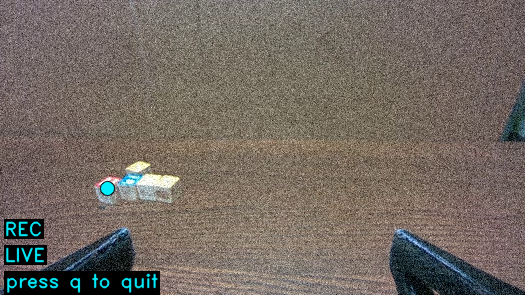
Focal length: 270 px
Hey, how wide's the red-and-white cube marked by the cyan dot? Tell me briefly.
Maybe 3.4 cm.
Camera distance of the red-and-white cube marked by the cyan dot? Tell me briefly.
About 41.0 cm from the camera.
